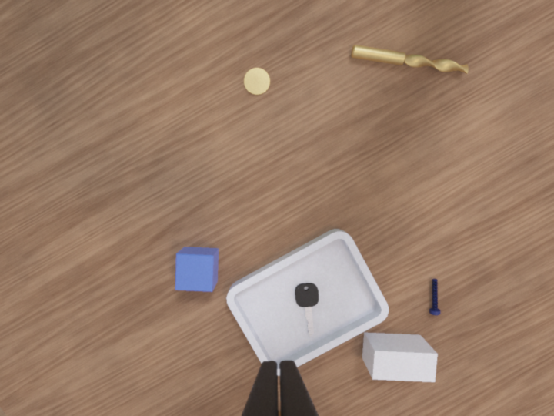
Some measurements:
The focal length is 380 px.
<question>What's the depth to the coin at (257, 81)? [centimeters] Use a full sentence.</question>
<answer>The depth of the coin at (257, 81) is 33.4 cm.</answer>
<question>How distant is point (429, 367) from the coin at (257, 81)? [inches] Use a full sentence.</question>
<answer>The segment joining the coin at (257, 81) and point (429, 367) has a length of 11.3 in.</answer>
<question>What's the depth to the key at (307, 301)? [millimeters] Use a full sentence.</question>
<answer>In camera coordinates, the key at (307, 301) has a depth of 347 mm.</answer>
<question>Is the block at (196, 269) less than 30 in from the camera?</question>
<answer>yes</answer>
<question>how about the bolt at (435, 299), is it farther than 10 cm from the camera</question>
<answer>yes</answer>
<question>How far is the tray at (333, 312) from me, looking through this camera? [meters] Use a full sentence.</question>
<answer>In this image, the depth of the tray at (333, 312) is roughly 0.352 m.</answer>
